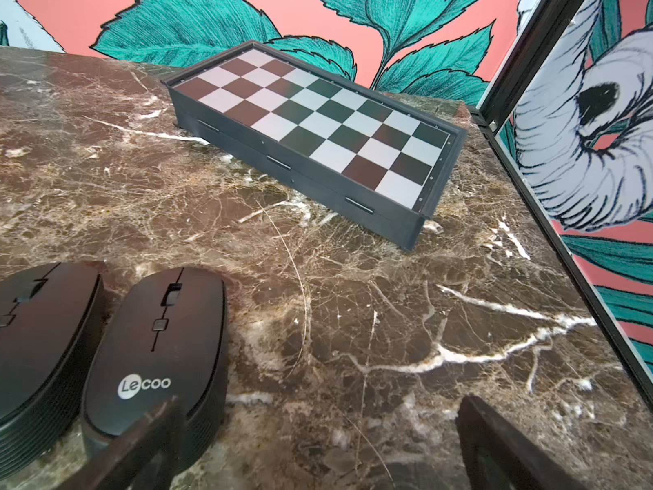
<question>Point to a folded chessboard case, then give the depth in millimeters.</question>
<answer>(x=313, y=122), 236 millimeters</answer>
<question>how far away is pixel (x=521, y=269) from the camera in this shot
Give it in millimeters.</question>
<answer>223</answer>
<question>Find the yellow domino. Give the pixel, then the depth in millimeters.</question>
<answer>Not visible</answer>
